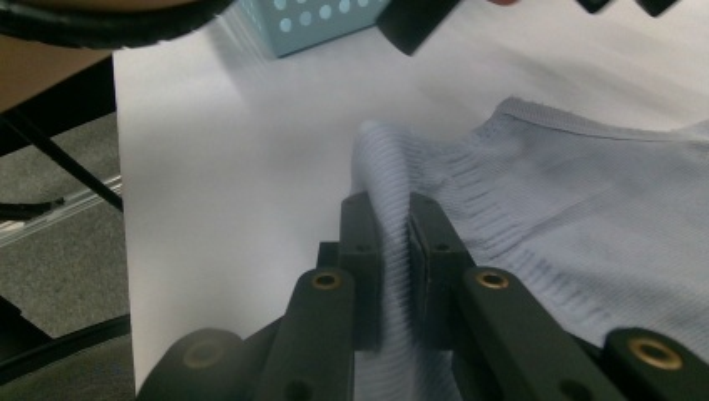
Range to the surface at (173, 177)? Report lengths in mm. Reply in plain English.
205 millimeters or so.

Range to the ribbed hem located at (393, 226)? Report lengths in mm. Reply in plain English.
96 millimeters or so.

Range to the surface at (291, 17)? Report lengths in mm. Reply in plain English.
246 millimeters or so.

